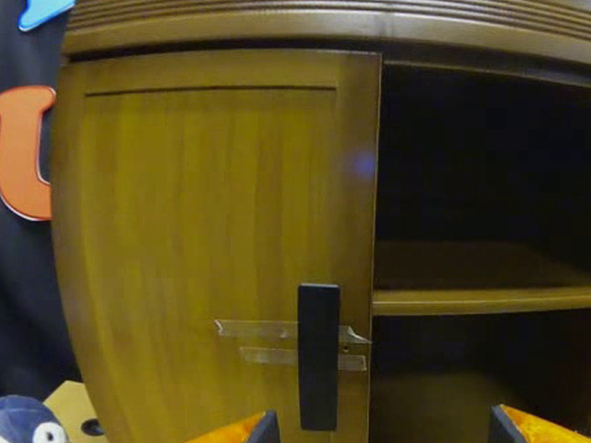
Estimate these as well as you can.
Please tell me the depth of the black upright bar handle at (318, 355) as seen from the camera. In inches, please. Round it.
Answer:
13 in
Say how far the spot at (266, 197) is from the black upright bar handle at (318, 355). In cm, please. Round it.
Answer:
15 cm
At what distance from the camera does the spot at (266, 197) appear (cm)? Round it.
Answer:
32 cm
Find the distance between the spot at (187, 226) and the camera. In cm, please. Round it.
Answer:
32 cm
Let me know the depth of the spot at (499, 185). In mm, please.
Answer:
639 mm
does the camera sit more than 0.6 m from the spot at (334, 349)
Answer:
No
